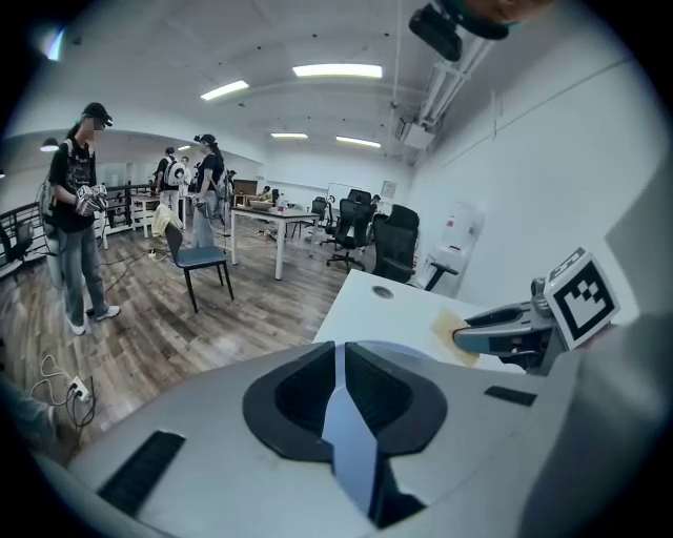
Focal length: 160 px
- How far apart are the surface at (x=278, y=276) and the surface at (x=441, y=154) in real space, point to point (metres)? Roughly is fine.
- 3.51 metres
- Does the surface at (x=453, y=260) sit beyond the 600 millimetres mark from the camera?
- yes
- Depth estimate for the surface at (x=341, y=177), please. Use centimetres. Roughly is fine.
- 474 centimetres
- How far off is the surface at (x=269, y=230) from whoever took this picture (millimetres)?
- 3650 millimetres
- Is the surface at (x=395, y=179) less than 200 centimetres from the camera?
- no
